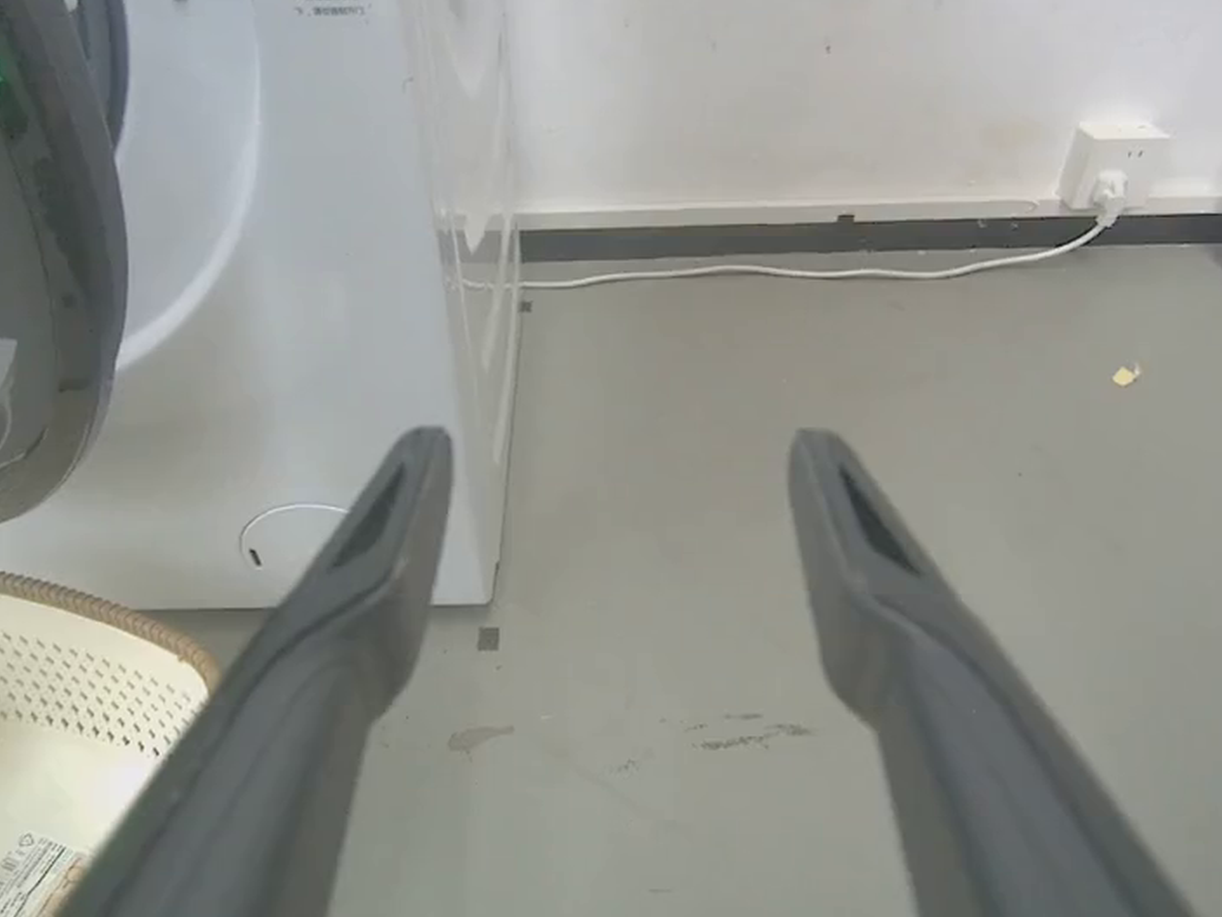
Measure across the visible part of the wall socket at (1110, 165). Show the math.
True span ≈ 11.5 cm
Edges: (1064, 165), (1165, 165)
Apparent span = 1165 - 1064 = 101 px
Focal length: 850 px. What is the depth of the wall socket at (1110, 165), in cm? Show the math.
Depth = focal length × true span / apparent span = 850 × 11.5 / 101 = 96.8 cm
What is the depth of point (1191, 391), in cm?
85.4
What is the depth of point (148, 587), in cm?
62.2
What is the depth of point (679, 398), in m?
0.864
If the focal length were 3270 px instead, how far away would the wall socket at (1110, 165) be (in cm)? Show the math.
Depth = focal length × true span / apparent span = 3270 × 11.5 / 101 = 372.3 cm
